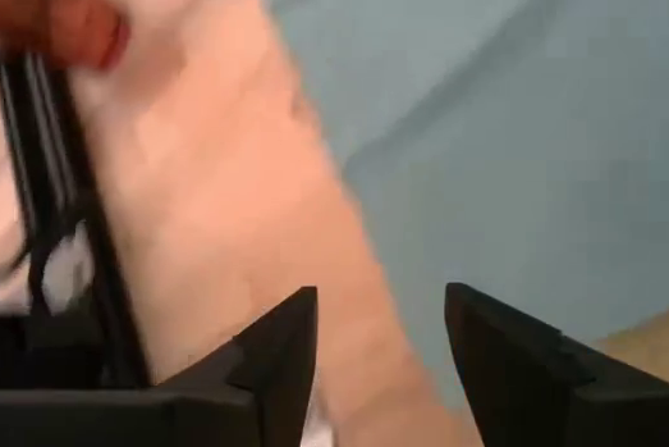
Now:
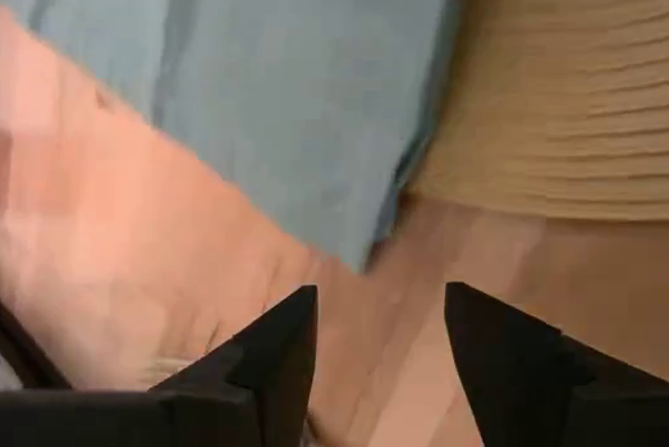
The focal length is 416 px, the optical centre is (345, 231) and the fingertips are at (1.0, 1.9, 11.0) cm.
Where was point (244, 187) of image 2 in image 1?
[385, 270]
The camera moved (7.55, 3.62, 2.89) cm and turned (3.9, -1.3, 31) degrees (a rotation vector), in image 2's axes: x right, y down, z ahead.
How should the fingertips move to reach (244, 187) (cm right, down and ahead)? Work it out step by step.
In image 1: (385, 270)
Lens distortion: small
Without the rotation = (385, 270) rotated by (-3.9, 1.3, -31) degrees = (416, 269)
Shift in x = 416 - 244 = 172 px
Pixels from centre = 416 - 345 = 71 px
Depth = (focal length * move right - pixels from centre * move ahead) / shift = (416 * 7.55 - 71 * 2.89) / 172 = (3140.8 - 205.19) / 172 = 2935.61 / 172 = 17.1 cm
Right of the camera = (x - centre x) * depth / focal length = (244 - 345) * 17.1 / 416 = -4.2 cm
Down from the camera = (y - centre y) * depth / focal length = (187 - 231) * 17.1 / 416 = -1.8 cm
Offset = (right, down, depth) - fingertips = (-4.2, -1.8, 17.1) - (1.0, 1.9, 11.0) = (-5.2, -3.7, 6.1) cm
Would the fingertips close on that exact spot? no
